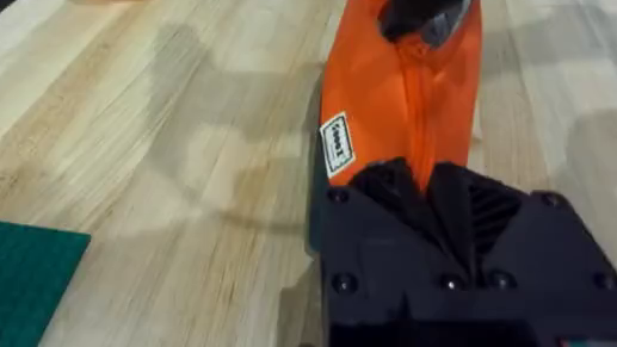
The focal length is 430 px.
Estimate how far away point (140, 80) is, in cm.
32.8
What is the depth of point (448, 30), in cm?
21.5
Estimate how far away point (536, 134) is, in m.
0.338
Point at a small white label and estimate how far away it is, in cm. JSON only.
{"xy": [339, 144], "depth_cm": 24.5}
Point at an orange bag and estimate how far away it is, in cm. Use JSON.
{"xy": [393, 97], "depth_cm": 22.5}
